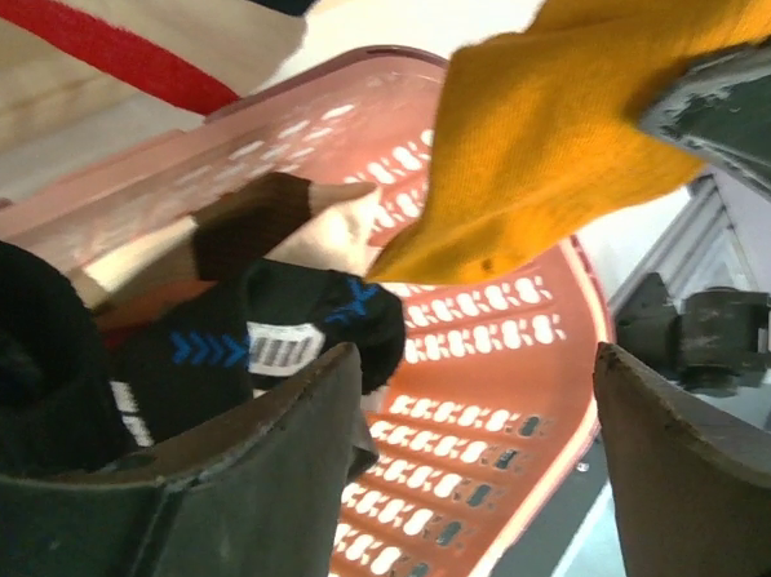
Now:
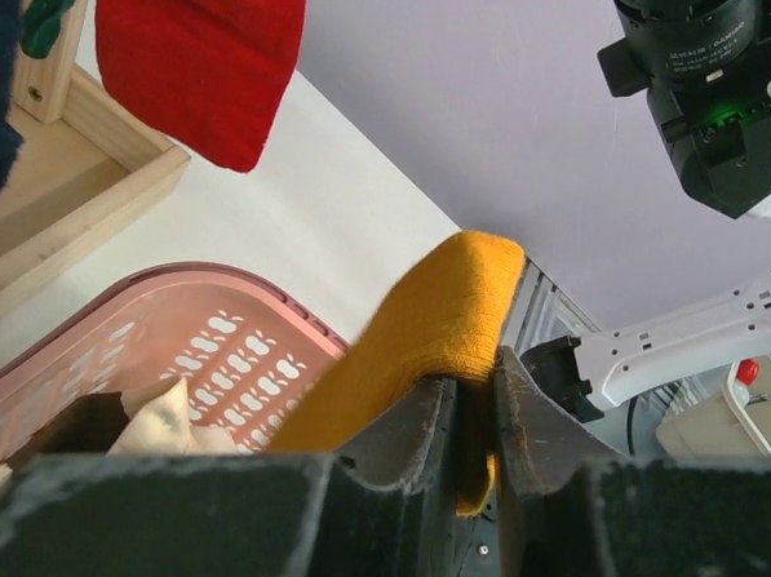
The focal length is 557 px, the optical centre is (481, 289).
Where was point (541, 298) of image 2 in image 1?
[714, 234]
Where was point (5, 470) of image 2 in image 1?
[190, 223]
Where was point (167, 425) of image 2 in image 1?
[349, 234]
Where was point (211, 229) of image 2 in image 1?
[418, 37]
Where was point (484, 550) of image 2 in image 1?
[584, 466]
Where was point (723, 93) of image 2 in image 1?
out of view
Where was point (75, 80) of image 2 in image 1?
out of view
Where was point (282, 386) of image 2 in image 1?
hidden
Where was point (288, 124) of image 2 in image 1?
out of view
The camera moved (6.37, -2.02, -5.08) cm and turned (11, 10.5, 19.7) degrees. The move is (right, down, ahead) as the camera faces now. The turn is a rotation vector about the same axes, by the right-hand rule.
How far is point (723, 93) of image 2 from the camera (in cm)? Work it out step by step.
In image 1: out of view, so can't triangulate
Estimated depth ≈ 24.9 cm
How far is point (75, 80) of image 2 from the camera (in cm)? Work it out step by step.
In image 1: out of view, so can't triangulate
Estimated depth ≈ 42.6 cm
